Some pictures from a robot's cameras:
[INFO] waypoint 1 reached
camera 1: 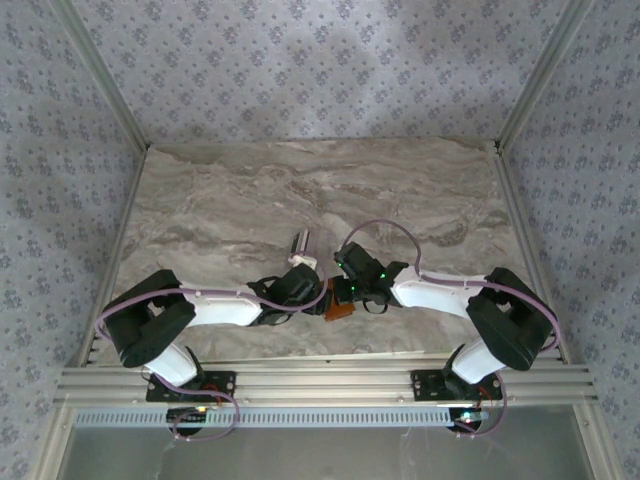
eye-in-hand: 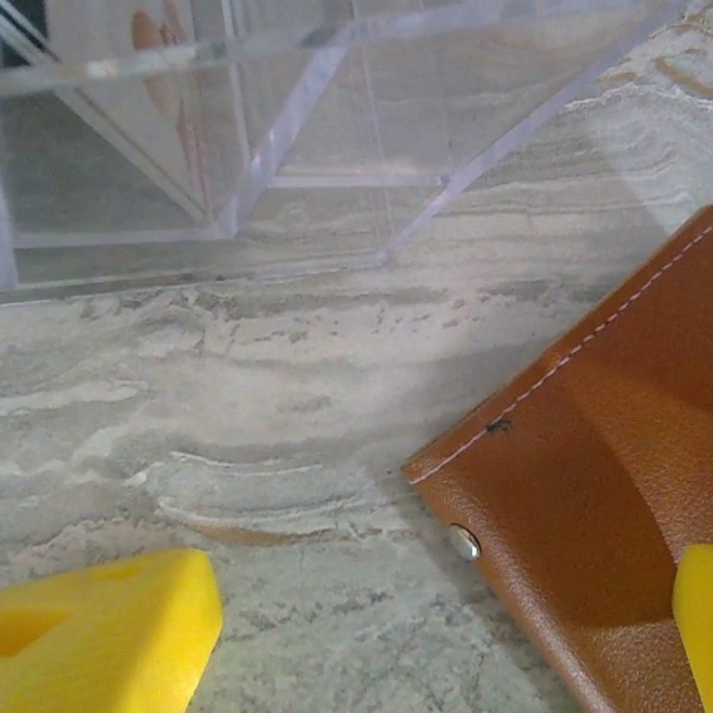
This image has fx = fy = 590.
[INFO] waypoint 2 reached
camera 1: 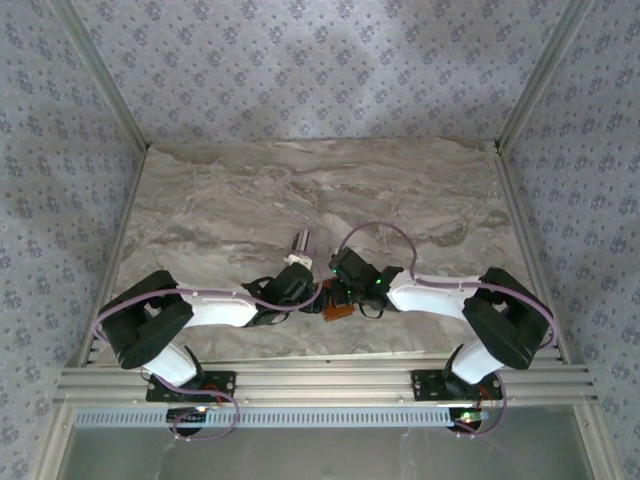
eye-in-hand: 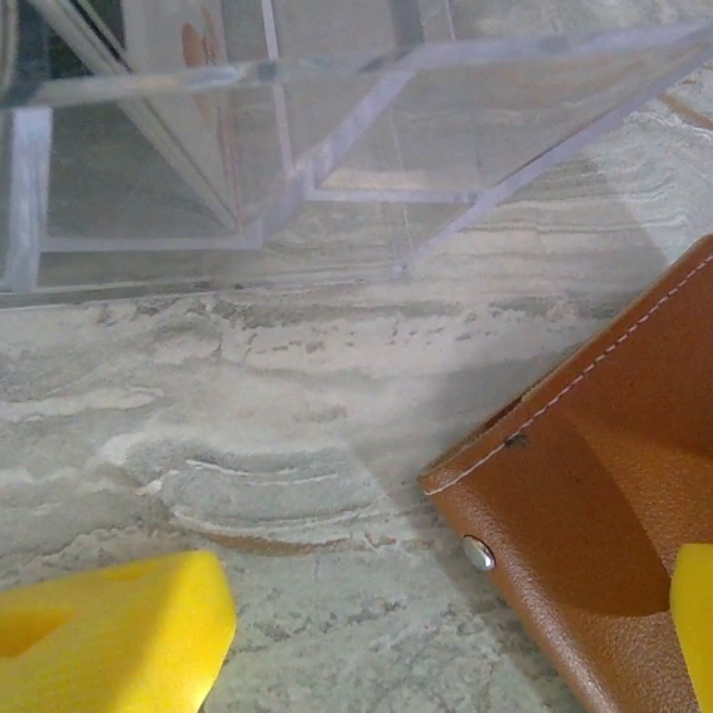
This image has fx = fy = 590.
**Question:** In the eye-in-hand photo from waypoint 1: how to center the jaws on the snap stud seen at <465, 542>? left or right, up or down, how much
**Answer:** Translate 0.004 m to the right and 0.005 m up.

